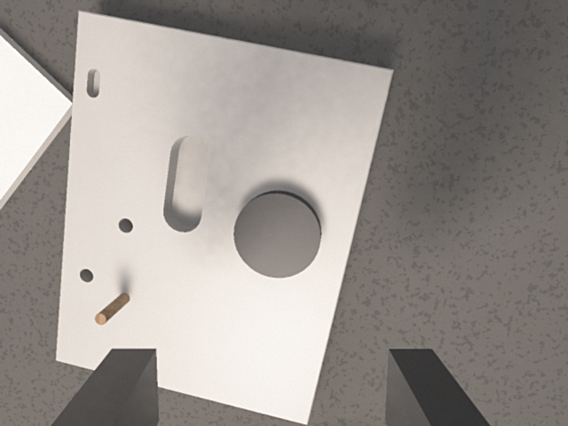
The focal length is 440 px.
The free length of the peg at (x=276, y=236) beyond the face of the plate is 0.6 cm.
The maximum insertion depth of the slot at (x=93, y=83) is 0.4 cm.
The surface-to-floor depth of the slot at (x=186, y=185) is 0.9 cm.
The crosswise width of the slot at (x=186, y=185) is 1.5 cm.
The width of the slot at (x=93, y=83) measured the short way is 0.5 cm.
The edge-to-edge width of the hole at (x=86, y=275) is 0.6 cm.
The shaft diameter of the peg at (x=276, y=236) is 3.1 cm.
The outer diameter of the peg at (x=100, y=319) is 0.4 cm.
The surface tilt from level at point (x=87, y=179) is 0 deg.
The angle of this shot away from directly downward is 15 deg.
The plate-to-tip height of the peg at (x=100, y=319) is 1.8 cm.
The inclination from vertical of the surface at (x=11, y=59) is 90 deg.
